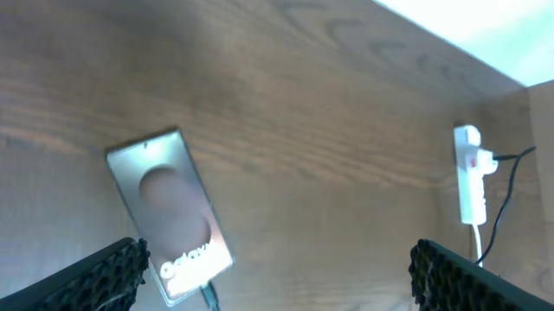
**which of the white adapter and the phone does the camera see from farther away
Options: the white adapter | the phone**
the white adapter

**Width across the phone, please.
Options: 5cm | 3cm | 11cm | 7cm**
7cm

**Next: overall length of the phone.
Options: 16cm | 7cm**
16cm

